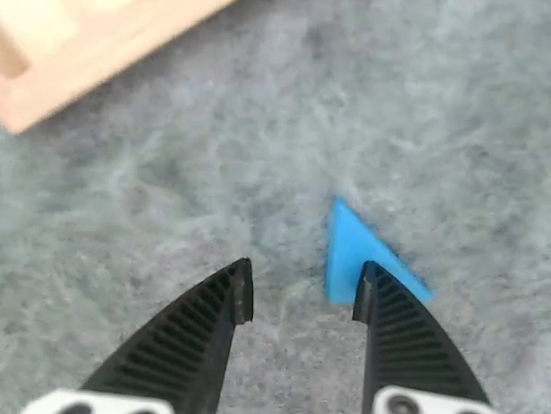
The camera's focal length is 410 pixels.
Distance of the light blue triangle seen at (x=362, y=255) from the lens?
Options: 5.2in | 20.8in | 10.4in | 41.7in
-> 5.2in
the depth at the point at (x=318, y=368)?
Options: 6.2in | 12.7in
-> 6.2in
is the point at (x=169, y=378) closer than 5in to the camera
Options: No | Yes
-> Yes
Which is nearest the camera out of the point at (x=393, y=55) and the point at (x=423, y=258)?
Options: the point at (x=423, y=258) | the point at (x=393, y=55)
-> the point at (x=393, y=55)
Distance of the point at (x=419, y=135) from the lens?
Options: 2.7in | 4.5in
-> 4.5in
